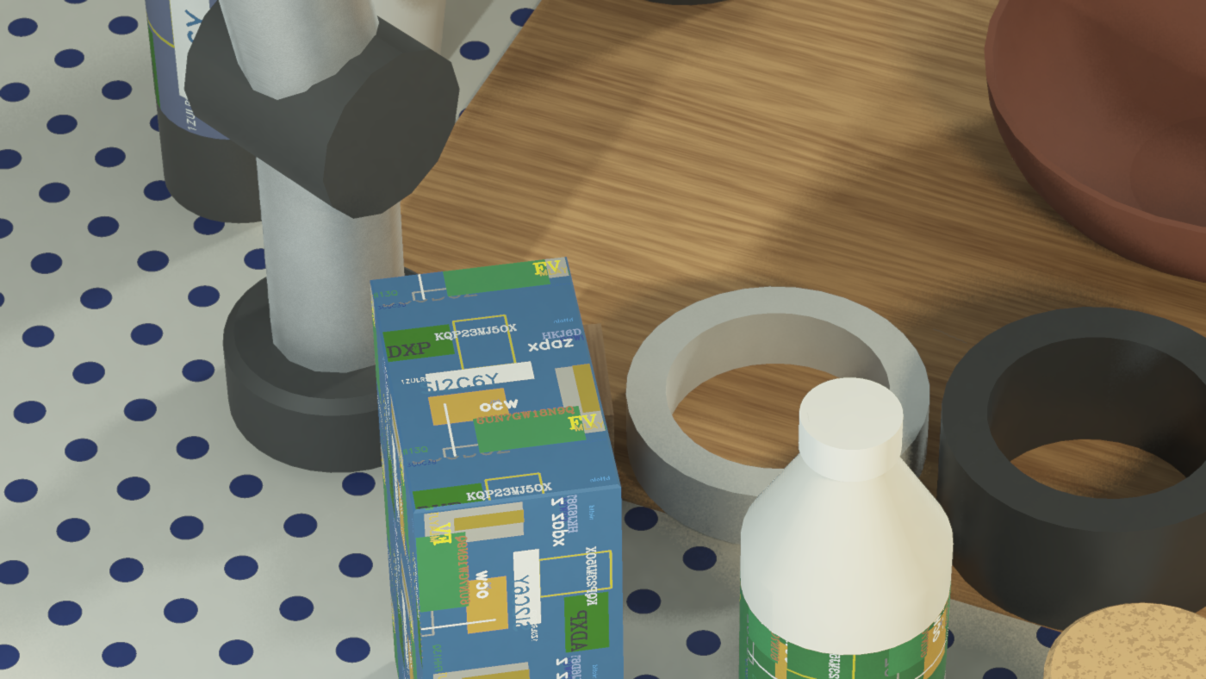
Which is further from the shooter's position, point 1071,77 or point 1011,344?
point 1071,77

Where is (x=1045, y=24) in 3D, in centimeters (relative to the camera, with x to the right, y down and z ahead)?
(16.2, -11.5, 161.9)

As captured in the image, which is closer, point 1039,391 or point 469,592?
point 469,592

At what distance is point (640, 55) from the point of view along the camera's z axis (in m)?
1.67

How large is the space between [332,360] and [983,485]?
22.5cm

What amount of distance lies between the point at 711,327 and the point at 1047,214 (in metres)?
0.15

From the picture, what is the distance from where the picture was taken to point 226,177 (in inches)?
62.50

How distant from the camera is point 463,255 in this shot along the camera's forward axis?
1.59m

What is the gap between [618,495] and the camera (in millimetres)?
1268

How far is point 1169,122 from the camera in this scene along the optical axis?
5.342ft

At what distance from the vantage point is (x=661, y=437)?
4.868 ft

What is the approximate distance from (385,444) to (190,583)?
0.15 m

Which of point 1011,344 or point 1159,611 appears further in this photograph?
point 1011,344

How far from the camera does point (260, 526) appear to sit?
149.1 centimetres

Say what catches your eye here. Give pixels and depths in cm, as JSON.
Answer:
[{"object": "bottle", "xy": [845, 551], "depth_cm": 129.1}]

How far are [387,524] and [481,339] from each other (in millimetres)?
108

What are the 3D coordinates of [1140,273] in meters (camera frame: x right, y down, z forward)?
(0.191, -0.023, 1.575)

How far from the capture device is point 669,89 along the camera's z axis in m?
1.65
